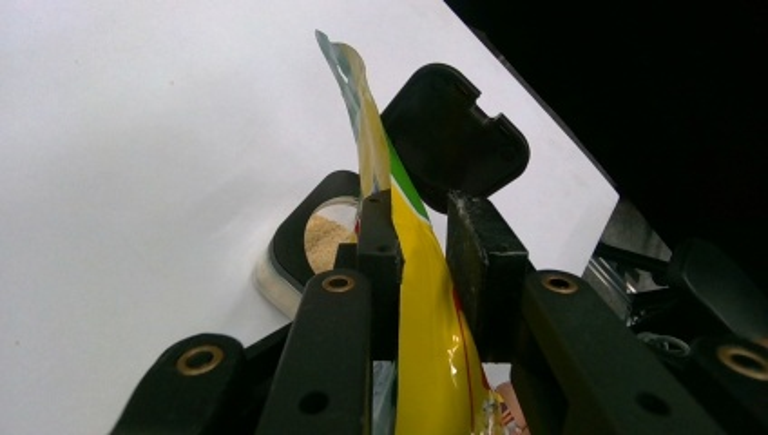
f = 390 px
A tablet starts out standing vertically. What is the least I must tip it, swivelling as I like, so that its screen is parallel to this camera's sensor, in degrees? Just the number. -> 59
